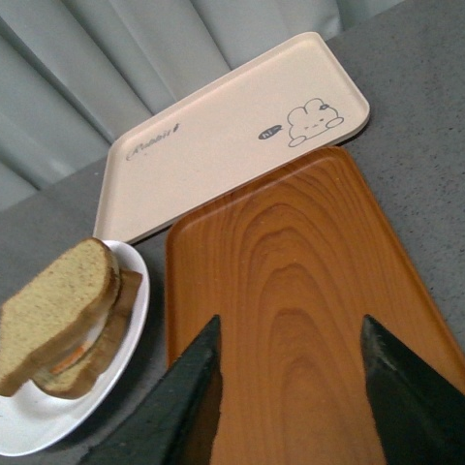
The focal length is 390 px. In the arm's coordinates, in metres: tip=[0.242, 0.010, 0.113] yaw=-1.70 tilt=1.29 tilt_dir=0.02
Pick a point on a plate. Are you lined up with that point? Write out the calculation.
Plate: at (4, 421)
Going straight down, the gripper lands: below the picture
Error right in the picture ≈ -0.353 m
Error up in the picture ≈ 0.058 m
Picture right, in the arm's axes = (cos(yaw), sin(yaw)) = (cos(-1.70), sin(-1.70)) = (-0.129, -0.992)
Picture up, in the arm's axes = (-sin(yaw), cos(yaw)) = (0.992, -0.129)
Move = error right · picture right + error up · picture up = -0.353 · (-0.129, -0.992) + 0.058 · (0.992, -0.129) = (0.103, 0.343) m
New position = tip + move = (0.242, 0.010) + (0.103, 0.343) = (0.345, 0.353) m
Distance to move = √(0.103² + 0.343²) = 0.358 m
Lined up (within 0.02 m)? 0.358 ≥ 0.02, so no
